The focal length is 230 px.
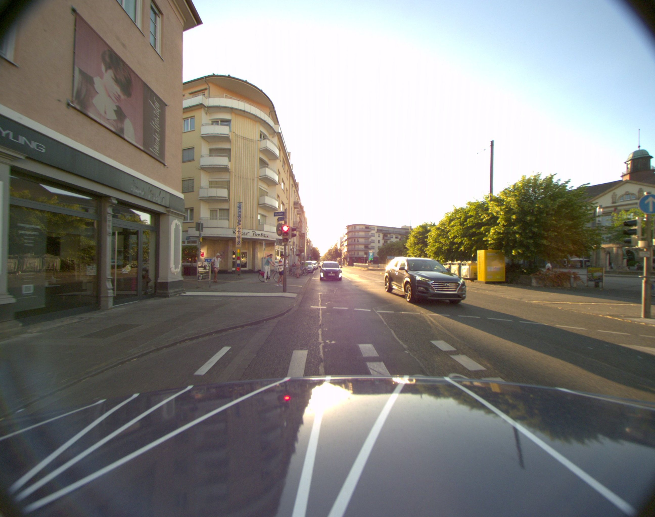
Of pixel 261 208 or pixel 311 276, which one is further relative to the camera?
pixel 261 208

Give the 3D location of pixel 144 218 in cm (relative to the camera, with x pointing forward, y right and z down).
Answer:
(807, -645, -149)

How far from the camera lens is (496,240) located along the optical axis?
15.9m

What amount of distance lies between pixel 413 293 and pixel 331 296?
11.8 ft

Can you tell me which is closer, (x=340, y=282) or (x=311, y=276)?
(x=340, y=282)

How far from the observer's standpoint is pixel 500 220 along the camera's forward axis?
15.4 meters

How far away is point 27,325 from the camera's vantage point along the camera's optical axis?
4.57 metres

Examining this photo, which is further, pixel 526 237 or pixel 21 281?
pixel 526 237

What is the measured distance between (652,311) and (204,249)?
28.7 meters

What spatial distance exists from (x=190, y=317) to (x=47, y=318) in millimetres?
3375

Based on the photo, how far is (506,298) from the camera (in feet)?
38.4

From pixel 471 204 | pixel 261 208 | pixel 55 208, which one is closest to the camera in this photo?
pixel 55 208

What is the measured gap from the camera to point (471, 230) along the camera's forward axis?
1961 cm

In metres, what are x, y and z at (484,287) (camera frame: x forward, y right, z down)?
(15.52, 10.50, 1.75)

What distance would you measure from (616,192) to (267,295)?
99221mm

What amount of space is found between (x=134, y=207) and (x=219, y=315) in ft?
13.4

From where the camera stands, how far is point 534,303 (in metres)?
10.0

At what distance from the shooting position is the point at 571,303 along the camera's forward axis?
9.89 metres

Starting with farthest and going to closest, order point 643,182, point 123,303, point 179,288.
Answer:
point 643,182 > point 179,288 > point 123,303

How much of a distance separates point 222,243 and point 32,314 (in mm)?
21078

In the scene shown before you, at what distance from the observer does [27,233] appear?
4595 millimetres

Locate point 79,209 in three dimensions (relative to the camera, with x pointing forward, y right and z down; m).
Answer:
(6.62, -7.16, -1.48)

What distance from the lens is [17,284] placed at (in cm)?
447
